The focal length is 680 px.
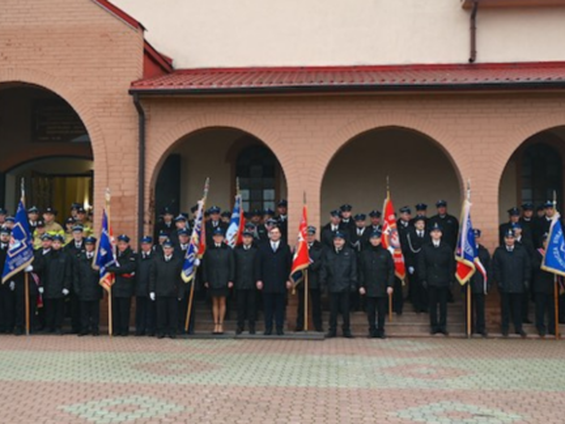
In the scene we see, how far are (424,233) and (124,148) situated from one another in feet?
18.5

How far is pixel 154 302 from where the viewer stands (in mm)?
11246

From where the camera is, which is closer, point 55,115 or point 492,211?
point 492,211

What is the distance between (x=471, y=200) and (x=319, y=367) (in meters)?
5.14

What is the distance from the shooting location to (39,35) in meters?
12.6

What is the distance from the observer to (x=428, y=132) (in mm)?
12198

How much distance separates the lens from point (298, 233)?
12.0m

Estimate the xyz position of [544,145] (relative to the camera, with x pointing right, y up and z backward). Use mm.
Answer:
(5677, 1430, -14743)

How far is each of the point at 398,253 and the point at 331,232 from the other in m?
1.21

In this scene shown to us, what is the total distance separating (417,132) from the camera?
40.6ft

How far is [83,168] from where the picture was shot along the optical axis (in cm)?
1628

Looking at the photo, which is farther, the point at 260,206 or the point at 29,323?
the point at 260,206

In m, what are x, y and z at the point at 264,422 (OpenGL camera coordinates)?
(-0.15, -1.81, -5.83)

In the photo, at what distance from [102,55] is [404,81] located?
5532 mm

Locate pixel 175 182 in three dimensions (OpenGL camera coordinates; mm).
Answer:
(-2275, 628, -14455)

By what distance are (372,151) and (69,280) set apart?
274 inches

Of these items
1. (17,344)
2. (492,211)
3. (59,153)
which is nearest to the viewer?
(17,344)

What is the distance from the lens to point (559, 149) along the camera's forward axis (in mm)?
14589

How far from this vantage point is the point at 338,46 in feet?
50.8

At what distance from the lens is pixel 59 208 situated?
17149 mm

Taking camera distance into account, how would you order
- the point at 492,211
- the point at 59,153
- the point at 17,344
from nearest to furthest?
the point at 17,344, the point at 492,211, the point at 59,153

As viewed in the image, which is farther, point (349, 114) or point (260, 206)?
point (260, 206)

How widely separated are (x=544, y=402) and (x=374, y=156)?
344 inches
